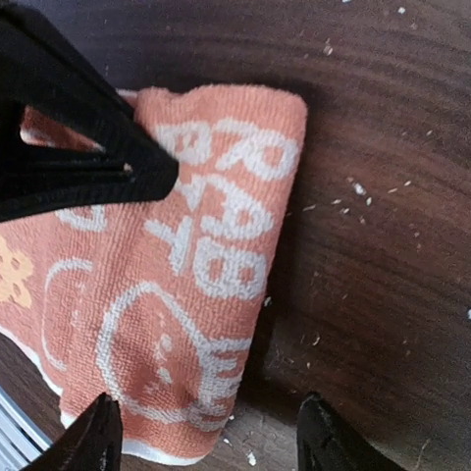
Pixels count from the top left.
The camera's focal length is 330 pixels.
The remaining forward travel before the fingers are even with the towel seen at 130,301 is 1.2 inches.
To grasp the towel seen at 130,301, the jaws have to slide left.
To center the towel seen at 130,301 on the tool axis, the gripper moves 1.0 inches left and 0.8 inches up.
